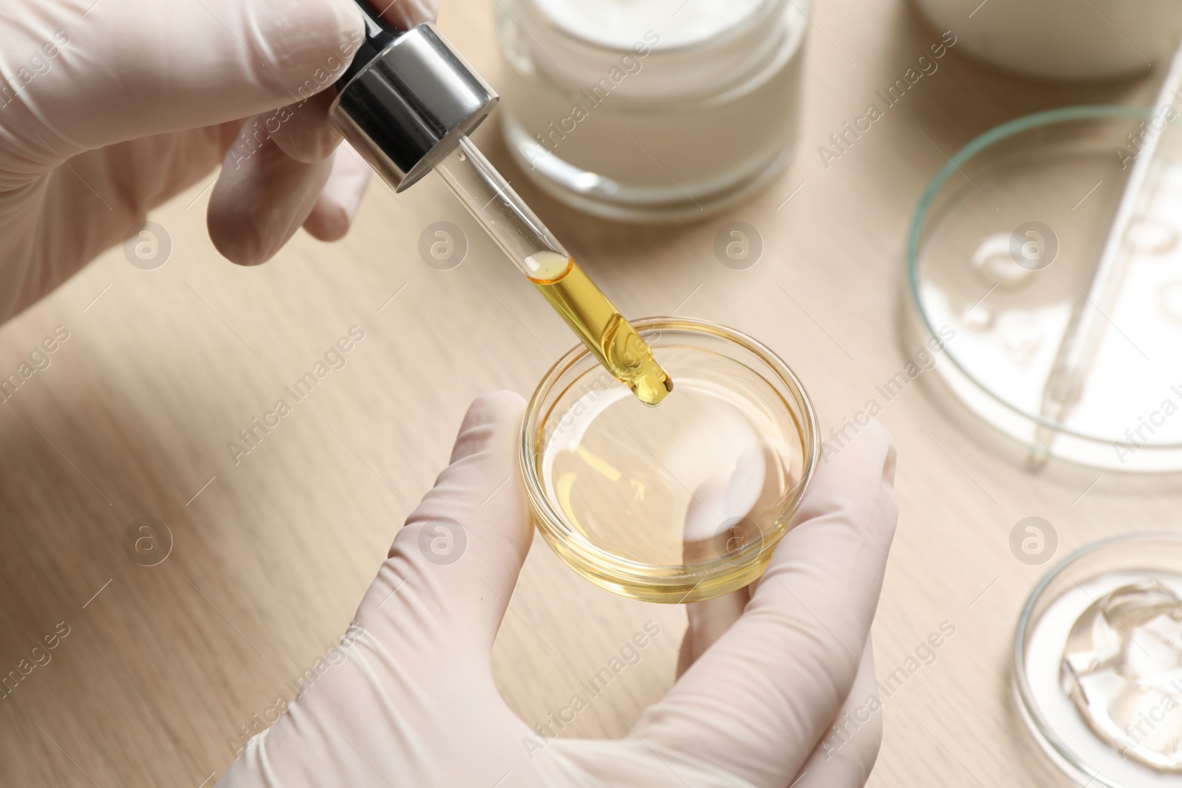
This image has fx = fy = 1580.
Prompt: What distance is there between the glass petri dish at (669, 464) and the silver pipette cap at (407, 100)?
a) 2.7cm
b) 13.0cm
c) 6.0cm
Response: c

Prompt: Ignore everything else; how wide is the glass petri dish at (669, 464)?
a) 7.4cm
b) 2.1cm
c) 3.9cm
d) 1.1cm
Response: c

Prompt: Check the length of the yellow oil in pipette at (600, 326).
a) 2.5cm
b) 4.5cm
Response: a

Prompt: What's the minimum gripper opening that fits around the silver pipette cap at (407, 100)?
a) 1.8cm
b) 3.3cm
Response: a

